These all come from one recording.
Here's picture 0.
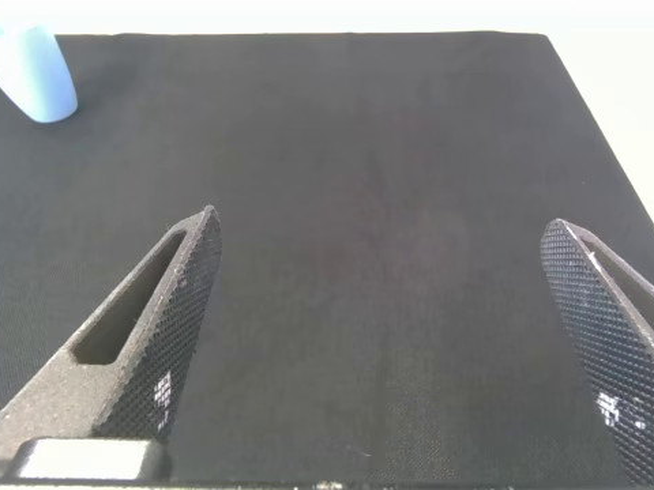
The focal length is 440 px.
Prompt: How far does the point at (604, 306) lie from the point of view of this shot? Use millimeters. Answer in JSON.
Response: {"result_mm": 90}

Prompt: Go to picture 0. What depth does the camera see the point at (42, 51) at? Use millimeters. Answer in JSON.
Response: {"result_mm": 456}

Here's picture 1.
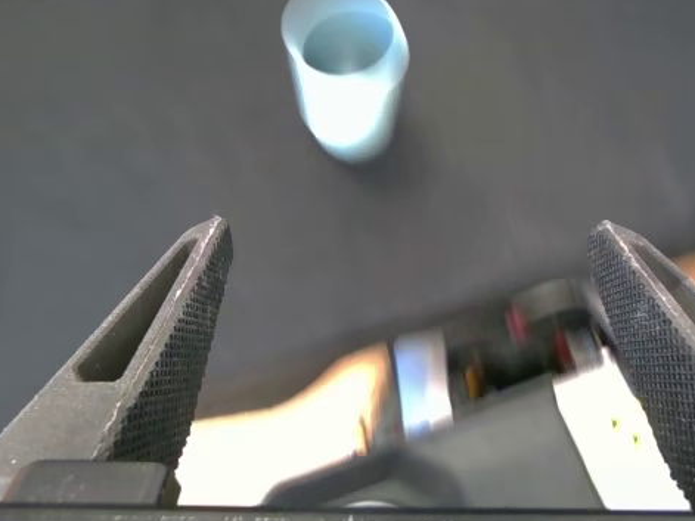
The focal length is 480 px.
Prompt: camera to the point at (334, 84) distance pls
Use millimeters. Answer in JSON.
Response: {"result_mm": 288}

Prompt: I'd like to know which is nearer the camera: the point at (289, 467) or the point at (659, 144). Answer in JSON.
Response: {"result": "point at (289, 467)"}

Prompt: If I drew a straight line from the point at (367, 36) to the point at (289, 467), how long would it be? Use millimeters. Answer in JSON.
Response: {"result_mm": 299}

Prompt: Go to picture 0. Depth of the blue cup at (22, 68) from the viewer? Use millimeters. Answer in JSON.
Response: {"result_mm": 456}

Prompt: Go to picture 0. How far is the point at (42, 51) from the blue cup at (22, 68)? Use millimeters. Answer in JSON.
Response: {"result_mm": 27}

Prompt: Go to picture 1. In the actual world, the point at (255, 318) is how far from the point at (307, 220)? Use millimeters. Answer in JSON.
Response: {"result_mm": 83}

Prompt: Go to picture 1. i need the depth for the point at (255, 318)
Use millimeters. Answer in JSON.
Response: {"result_mm": 351}

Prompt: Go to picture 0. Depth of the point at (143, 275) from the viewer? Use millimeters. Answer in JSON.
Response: {"result_mm": 97}

